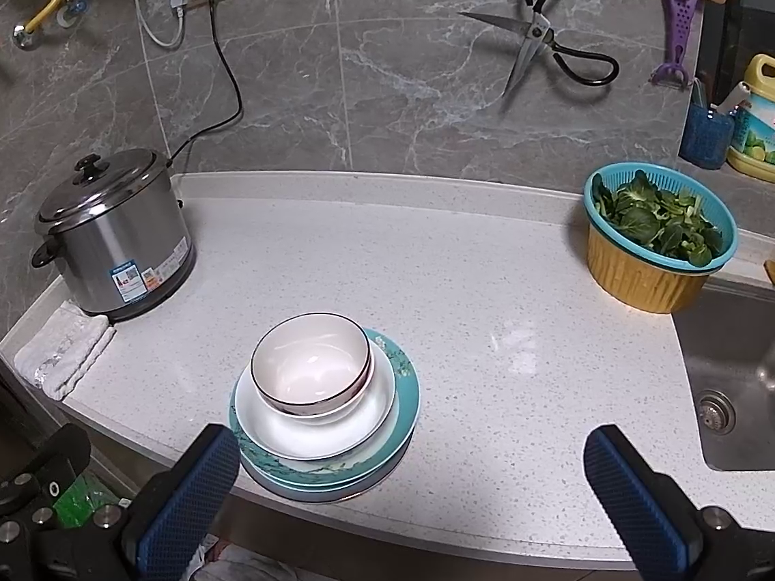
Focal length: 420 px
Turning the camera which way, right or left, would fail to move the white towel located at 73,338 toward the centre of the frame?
Right
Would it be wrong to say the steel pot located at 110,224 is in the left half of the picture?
No
